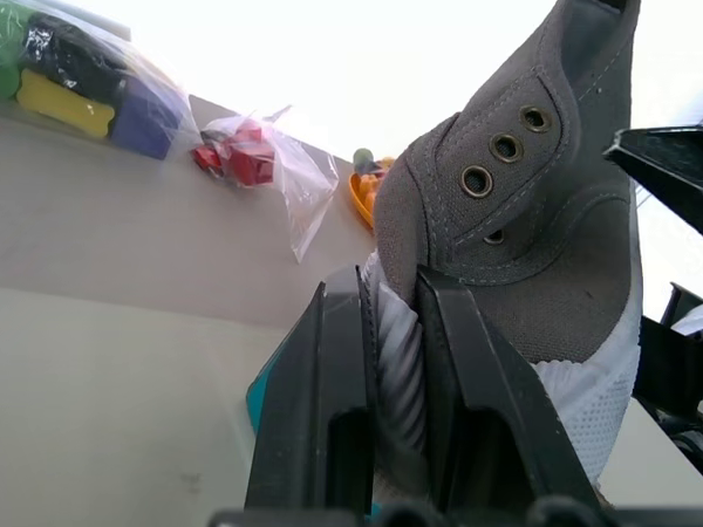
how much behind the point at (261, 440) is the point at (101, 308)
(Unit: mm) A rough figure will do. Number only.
207
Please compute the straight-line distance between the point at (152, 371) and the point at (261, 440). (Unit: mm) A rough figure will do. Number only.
222
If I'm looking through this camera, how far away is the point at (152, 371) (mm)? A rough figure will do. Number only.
255
